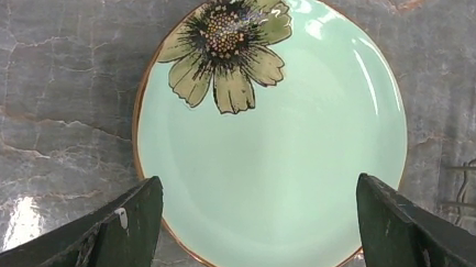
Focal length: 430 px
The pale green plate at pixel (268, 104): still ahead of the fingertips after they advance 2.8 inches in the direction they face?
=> Yes
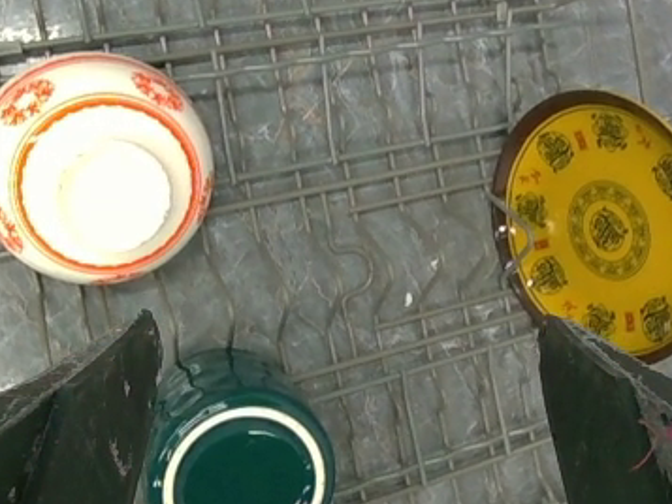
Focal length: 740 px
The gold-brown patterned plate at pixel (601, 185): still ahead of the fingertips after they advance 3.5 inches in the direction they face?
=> Yes
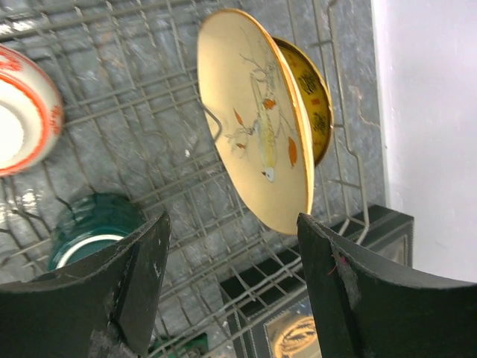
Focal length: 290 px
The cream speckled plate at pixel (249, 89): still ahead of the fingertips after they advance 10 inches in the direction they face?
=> No
